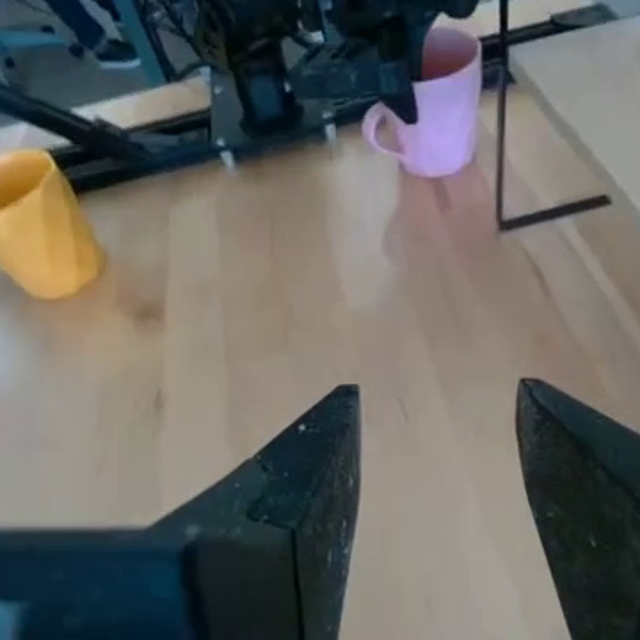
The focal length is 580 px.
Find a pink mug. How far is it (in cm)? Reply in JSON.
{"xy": [436, 141], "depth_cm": 48.4}
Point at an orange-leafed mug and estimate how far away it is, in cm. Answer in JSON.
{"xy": [36, 224], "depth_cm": 43.1}
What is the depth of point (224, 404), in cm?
39.1
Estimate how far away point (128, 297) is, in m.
0.474
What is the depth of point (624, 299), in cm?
39.8
